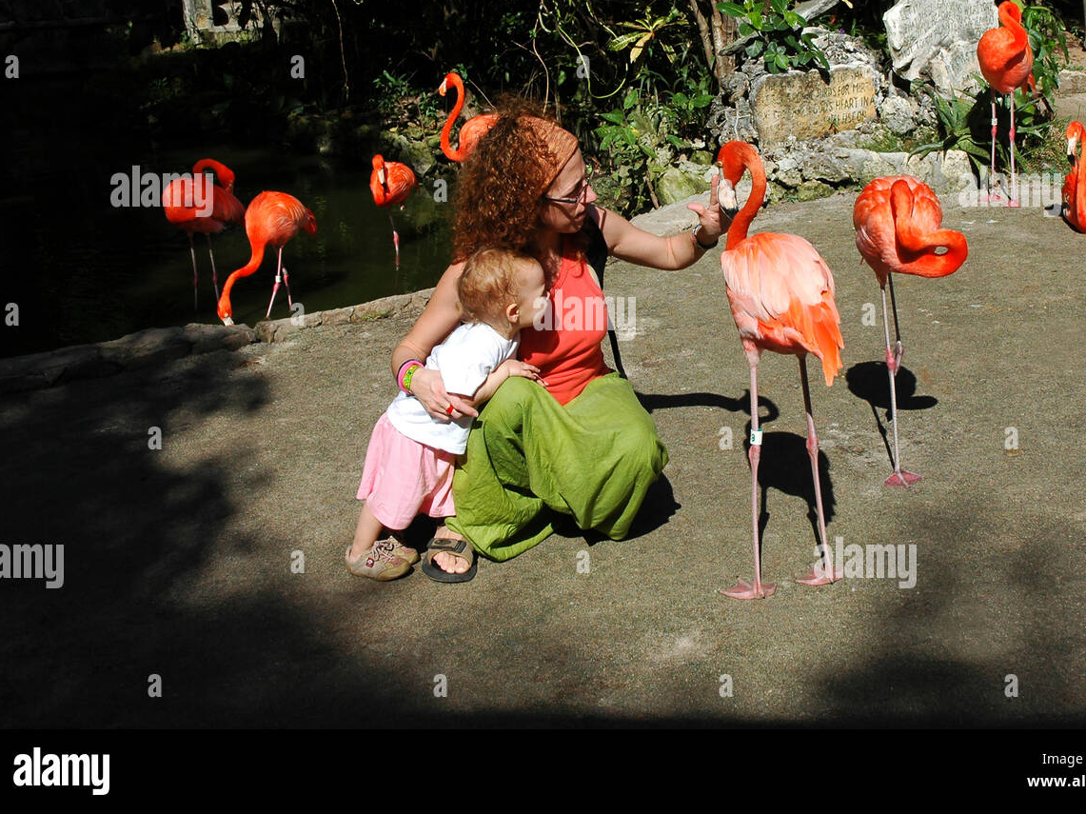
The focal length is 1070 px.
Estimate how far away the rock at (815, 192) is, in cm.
821.9
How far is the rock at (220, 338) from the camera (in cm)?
575.4
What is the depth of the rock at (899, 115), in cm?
848.4
